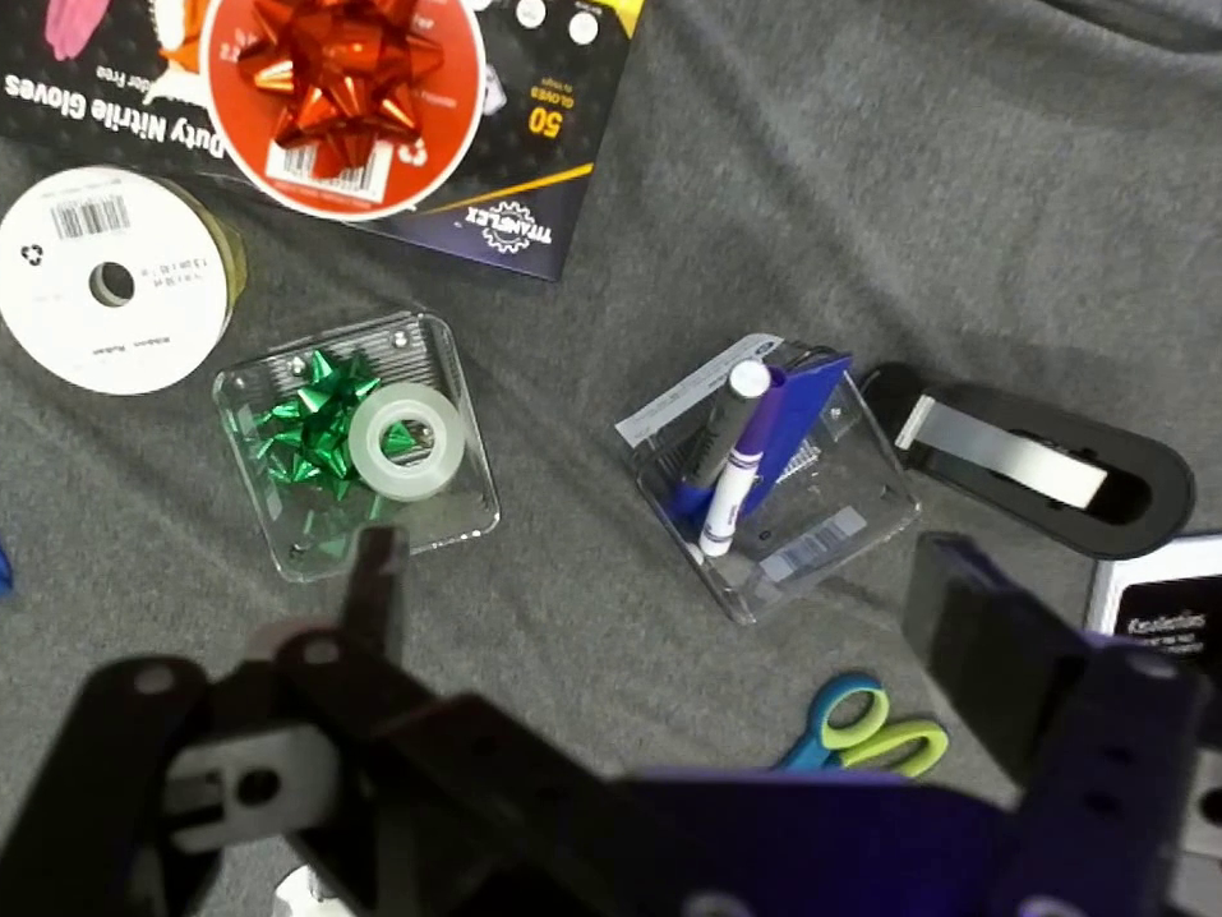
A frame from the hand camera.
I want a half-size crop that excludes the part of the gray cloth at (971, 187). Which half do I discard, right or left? Right.
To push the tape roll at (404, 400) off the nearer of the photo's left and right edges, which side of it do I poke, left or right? Right.
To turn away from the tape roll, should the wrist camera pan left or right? Right.
